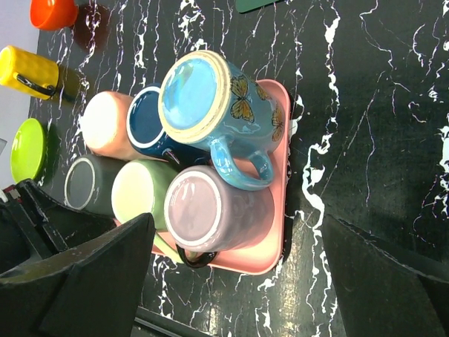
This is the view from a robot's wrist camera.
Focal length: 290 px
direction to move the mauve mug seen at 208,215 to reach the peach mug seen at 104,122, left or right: left
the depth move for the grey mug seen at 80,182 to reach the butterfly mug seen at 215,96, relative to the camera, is closer
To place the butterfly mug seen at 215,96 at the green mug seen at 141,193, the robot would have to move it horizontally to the left in the image.
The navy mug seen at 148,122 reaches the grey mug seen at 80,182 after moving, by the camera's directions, 106 millimeters to the left, 67 millimeters down and 53 millimeters forward.
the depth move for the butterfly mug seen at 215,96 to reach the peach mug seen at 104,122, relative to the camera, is farther
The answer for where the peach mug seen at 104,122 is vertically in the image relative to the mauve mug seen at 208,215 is up.
